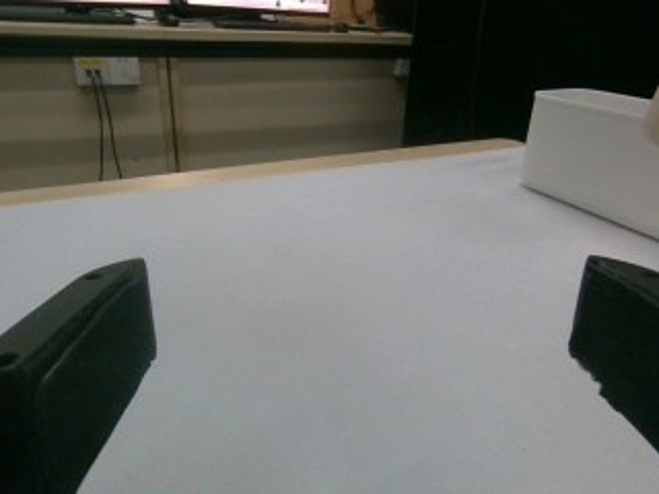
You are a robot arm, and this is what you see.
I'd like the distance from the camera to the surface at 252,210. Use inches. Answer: It's 14.9 in away.
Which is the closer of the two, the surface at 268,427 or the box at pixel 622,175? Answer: That's the surface at 268,427.
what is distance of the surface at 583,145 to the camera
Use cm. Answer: Looks like 40.8 cm.
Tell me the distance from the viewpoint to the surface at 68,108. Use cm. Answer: I'd say 124.0 cm.
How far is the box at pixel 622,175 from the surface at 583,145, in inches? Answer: approx 1.7 in
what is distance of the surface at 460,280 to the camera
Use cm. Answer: That's 30.7 cm.
